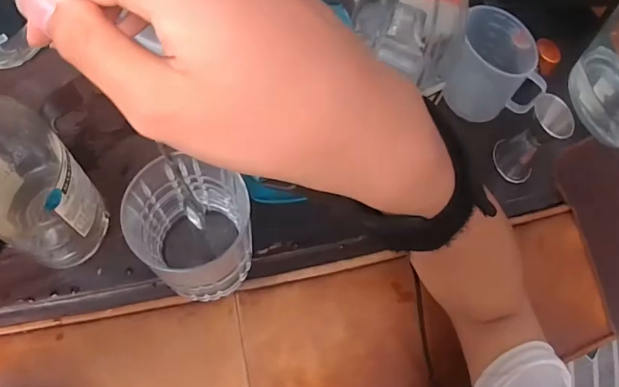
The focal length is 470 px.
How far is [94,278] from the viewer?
13.73 inches

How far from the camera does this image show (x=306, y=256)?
14.47 inches

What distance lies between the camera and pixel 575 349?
35.4cm

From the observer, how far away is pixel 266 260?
36.3 cm

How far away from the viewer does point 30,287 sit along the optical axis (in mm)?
344

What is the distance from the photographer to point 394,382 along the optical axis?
0.344 metres

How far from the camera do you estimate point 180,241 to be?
0.360 m

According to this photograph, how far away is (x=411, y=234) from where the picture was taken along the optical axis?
0.186m

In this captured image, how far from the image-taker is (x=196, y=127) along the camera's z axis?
12.8 cm
